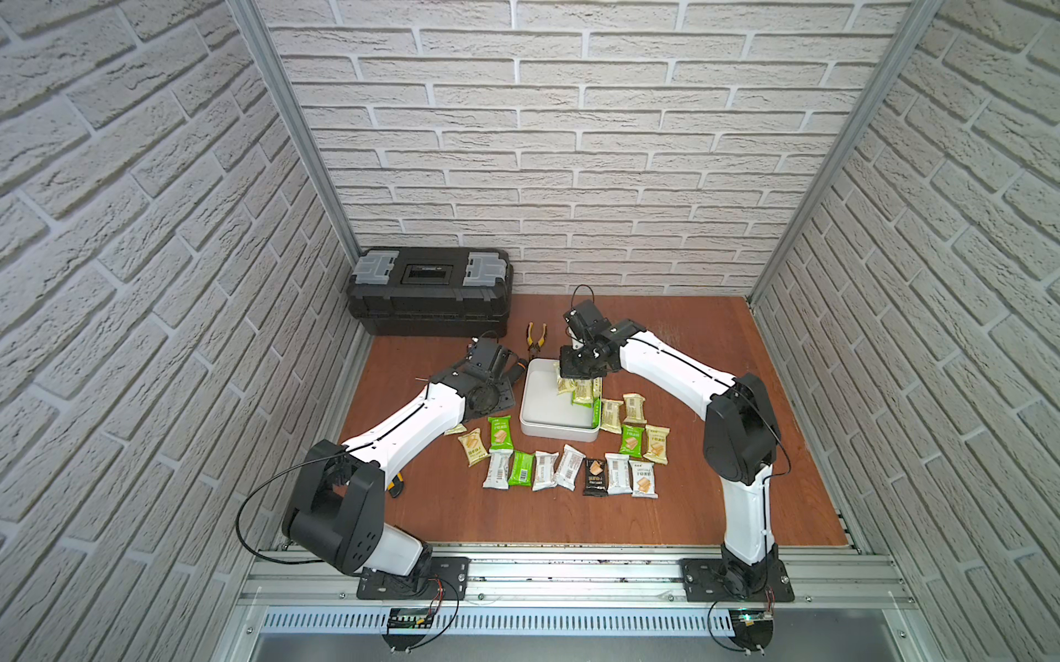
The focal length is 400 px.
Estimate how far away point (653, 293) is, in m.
1.265
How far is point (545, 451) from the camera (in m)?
0.910
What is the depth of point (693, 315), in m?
1.198
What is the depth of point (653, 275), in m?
1.217
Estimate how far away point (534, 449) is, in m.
0.920
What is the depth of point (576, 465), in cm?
88.8
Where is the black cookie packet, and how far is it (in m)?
(595, 471), 0.875 m
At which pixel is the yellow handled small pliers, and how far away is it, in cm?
(533, 351), 109.2 cm
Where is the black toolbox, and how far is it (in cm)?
(448, 292), 100.7 cm
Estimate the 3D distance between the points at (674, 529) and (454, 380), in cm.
55.7
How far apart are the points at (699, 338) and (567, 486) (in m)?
0.574
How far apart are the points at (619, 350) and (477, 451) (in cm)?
43.8
